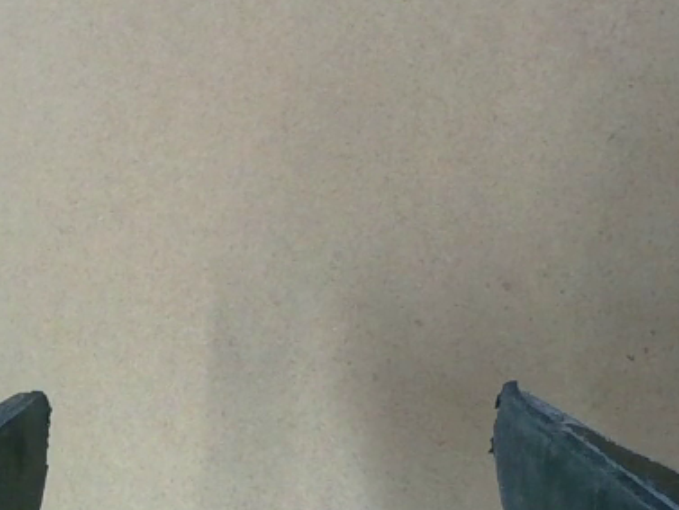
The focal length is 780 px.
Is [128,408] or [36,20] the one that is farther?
[36,20]

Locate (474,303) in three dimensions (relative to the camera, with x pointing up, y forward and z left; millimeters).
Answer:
(-12, 188, -32)

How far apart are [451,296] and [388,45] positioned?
6.8 cm

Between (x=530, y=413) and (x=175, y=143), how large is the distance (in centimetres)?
14.5

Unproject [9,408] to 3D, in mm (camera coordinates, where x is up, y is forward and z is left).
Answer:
(-26, 126, 56)

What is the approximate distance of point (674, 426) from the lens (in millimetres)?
166

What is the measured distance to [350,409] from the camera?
0.647 ft

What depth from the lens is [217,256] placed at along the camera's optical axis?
0.221m

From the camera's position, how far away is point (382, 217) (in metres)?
0.201

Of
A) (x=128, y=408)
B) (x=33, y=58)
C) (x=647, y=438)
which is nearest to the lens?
(x=647, y=438)

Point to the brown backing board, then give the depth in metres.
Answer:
[272, 397], 0.207 metres

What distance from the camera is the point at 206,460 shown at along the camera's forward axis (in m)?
0.213

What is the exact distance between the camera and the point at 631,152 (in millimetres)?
178

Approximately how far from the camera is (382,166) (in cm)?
20.3

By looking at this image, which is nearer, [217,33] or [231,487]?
[231,487]

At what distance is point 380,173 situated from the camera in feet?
0.668

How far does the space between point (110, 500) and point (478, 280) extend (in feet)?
0.419

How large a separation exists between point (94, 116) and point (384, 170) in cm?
10.4
